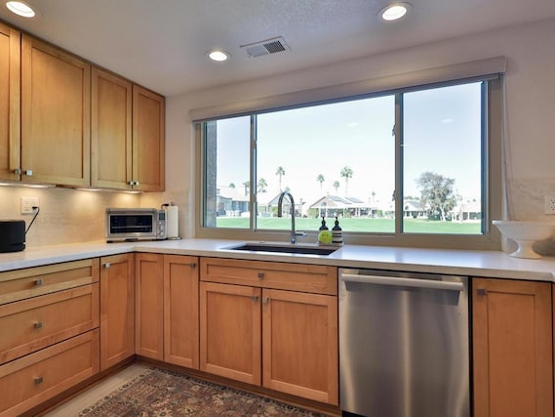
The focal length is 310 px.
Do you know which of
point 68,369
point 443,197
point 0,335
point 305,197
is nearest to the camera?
point 0,335

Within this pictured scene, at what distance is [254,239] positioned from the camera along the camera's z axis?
264 centimetres

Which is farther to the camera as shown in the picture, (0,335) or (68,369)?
(68,369)

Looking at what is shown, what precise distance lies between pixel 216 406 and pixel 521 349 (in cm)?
160

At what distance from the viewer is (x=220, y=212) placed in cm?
286

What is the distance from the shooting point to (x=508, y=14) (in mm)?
1788

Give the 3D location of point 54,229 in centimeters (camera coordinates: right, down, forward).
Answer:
(-171, 16, 228)

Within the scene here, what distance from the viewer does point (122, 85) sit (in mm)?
2485

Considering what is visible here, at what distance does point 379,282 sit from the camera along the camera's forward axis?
1.56 metres

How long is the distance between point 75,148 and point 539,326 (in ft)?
9.32

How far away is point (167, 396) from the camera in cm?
189

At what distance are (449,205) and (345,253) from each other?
0.85m

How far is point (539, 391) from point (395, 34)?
2004 millimetres

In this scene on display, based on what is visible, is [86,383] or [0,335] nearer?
[0,335]

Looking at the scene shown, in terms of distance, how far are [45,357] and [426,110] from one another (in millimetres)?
2823

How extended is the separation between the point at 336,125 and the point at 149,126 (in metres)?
1.68

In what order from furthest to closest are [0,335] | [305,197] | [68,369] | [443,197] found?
[305,197]
[443,197]
[68,369]
[0,335]

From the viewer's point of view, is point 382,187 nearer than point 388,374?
No

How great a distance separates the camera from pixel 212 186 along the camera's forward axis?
2904mm

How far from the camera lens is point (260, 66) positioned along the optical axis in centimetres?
236

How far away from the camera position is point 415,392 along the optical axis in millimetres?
1558

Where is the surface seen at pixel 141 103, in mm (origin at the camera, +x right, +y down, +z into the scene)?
(-1209, -938, 2689)

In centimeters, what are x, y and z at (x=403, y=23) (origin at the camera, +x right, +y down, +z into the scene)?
(74, -109, 184)
